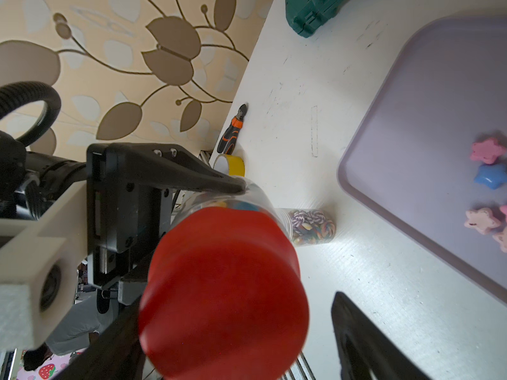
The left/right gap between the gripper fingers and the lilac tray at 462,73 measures 24 cm right.
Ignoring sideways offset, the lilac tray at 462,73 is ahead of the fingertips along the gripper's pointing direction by 19 cm.
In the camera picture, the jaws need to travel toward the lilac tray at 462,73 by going up.
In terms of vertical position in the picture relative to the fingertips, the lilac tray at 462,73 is further up.
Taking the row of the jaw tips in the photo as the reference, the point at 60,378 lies below it.
